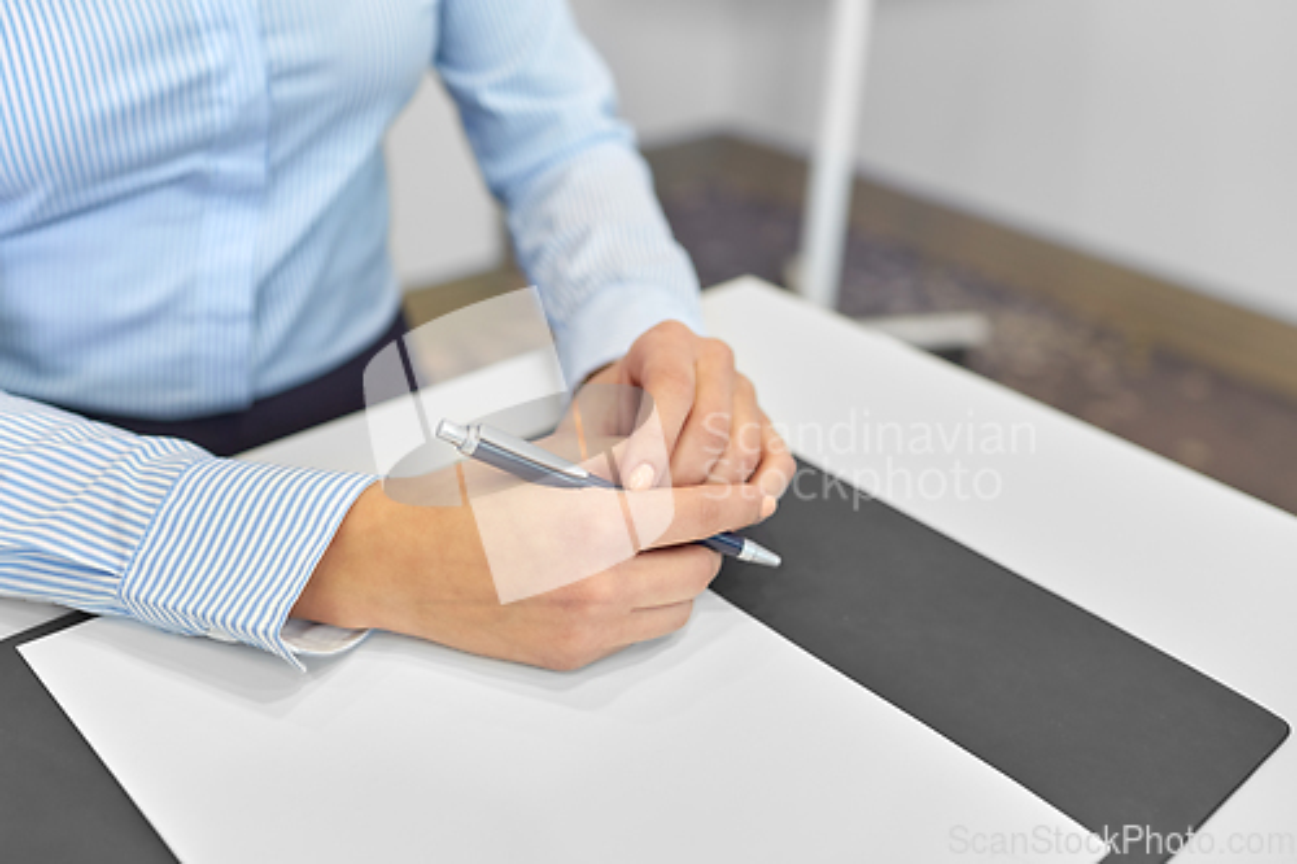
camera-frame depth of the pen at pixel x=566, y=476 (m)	0.632
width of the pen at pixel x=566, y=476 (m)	0.009
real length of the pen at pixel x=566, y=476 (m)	0.132
